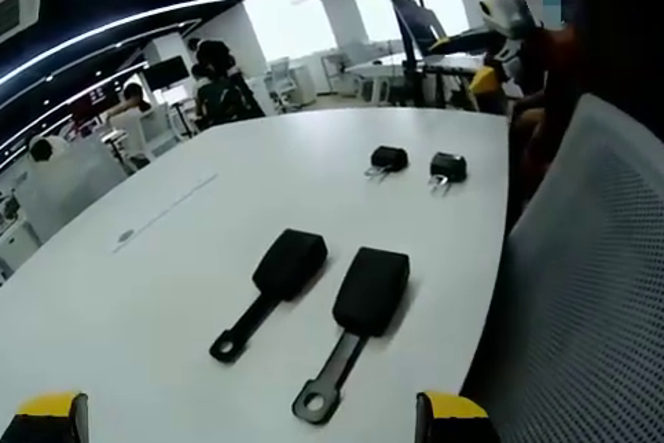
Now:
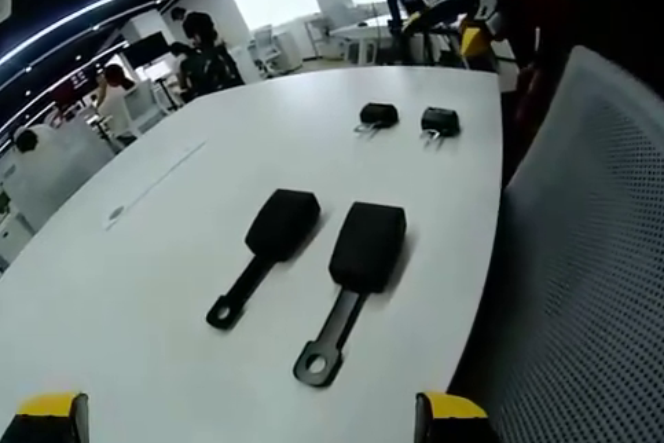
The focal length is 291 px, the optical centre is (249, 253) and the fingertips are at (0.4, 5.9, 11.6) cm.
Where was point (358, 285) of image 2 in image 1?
[359, 329]
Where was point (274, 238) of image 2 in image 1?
[280, 278]
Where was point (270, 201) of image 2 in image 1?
[278, 241]
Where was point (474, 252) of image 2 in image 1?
[474, 298]
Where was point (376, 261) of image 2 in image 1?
[379, 307]
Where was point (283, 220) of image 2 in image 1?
[291, 261]
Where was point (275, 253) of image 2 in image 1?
[281, 292]
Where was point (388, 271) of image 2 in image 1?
[389, 317]
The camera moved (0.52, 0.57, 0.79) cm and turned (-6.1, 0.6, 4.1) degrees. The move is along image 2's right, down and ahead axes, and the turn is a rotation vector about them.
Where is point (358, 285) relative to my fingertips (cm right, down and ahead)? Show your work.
Match in image 1: (359, 329)
Lens distortion: small
With the camera's turn undone = (359, 329) rotated by (6.1, -0.6, -4.1) degrees = (357, 289)
Parallax in y = 289 − 285 = 4 px, too small to triangulate
Depth ≈ 21.7 cm
Right of the camera ≈ 8.5 cm
Down from the camera ≈ 2.5 cm
From the fingertips = (right, down, depth) − fingertips = (8.5, 2.5, 21.7) − (0.4, 5.9, 11.6) = (8.1, -3.4, 10.1) cm
Between the fingers? no
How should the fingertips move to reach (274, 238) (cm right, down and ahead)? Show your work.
Match in image 1: (280, 278)
Lens distortion: small
With the camera's turn undone = (280, 278) rotated by (6.1, -0.6, -4.1) degrees = (277, 245)
Parallax in y = 245 − 238 = 7 px, too small to triangulate
Depth ≈ 27.0 cm
Right of the camera = (x − centre x) × depth / focal length = (274 − 249) × 27.0 / 291 = 2.3 cm
Down from the camera = (y − centre y) × depth / focal length = (238 − 253) × 27.0 / 291 = -1.4 cm
From the fingertips = (right, down, depth) − fingertips = (2.3, -1.4, 27.0) − (0.4, 5.9, 11.6) = (1.9, -7.3, 15.4) cm
Between the fingers? no
